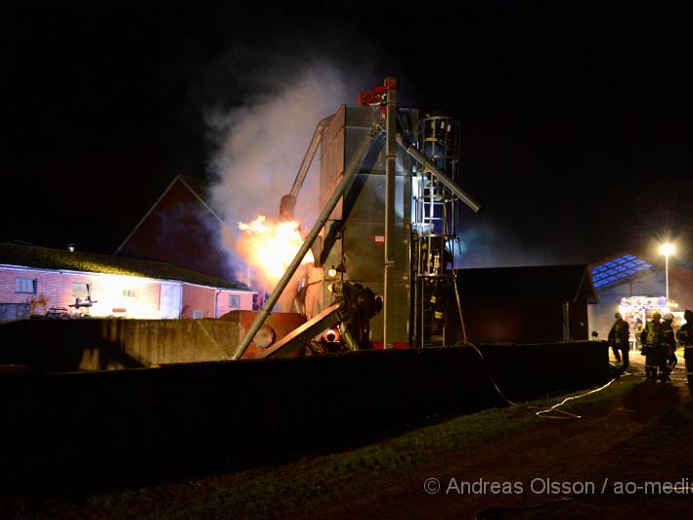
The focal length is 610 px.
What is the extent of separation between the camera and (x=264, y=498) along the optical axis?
6033mm

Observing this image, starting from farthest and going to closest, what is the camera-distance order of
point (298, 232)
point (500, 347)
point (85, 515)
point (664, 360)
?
point (298, 232), point (664, 360), point (500, 347), point (85, 515)

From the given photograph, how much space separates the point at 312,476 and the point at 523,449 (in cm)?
299

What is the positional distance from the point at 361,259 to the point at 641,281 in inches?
1553

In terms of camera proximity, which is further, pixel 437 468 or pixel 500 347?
pixel 500 347

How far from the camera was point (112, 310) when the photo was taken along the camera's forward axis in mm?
27685

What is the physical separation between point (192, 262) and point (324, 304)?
73.6ft

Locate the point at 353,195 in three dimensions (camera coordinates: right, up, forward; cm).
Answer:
(19, 181, 1700)

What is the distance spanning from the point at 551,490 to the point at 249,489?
308 centimetres

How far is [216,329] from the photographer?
15.8m

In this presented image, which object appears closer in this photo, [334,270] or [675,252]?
[334,270]

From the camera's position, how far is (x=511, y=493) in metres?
6.02

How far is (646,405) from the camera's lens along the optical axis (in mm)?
12024

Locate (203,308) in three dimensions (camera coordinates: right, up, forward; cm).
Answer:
(-765, -259, 3291)

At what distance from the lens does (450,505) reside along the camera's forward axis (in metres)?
5.67

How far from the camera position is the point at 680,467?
270 inches

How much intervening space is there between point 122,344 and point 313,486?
965cm

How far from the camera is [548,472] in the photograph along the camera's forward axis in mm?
6738

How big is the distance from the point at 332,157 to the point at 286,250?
12.0 ft

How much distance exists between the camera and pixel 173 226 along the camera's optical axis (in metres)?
37.5

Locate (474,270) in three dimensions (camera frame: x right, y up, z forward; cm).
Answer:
(751, -60, 3570)

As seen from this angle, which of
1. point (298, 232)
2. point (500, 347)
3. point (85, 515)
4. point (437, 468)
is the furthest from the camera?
point (298, 232)

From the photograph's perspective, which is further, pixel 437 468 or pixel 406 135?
pixel 406 135
